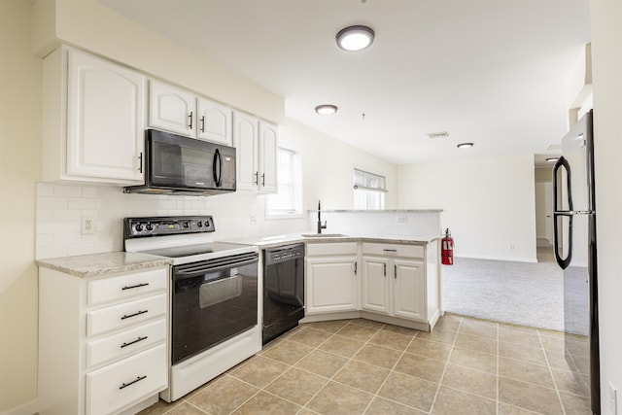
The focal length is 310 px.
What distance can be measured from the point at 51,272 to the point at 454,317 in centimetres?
356

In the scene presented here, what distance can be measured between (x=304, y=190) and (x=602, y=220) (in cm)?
325

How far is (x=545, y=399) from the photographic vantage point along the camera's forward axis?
194 centimetres

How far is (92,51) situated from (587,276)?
319 centimetres

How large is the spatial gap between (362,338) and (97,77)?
285 centimetres

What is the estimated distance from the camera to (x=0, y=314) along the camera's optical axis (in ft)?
5.88

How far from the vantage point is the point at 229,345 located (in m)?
2.38

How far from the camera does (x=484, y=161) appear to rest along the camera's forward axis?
7289 mm

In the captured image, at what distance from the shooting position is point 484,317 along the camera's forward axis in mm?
3393

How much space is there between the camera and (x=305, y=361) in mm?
2480

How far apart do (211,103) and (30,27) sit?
1.16 metres

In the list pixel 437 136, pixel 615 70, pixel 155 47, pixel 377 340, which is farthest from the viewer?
pixel 437 136

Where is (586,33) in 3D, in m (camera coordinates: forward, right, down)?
(2.21, 1.94, -1.22)

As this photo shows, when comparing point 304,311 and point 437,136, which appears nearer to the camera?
point 304,311

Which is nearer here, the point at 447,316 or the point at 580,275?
the point at 580,275

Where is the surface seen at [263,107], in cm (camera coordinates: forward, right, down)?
(316, -47, -101)

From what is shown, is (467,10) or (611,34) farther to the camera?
(467,10)

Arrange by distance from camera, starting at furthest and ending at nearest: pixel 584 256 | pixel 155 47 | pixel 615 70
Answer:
pixel 155 47 → pixel 584 256 → pixel 615 70

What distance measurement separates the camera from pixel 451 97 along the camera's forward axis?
3447 mm

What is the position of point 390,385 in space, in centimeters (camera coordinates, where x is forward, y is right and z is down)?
(212, 54, 120)

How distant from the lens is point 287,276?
2.98 meters

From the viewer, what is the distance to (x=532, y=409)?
6.06ft

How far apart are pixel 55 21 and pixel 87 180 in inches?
34.7
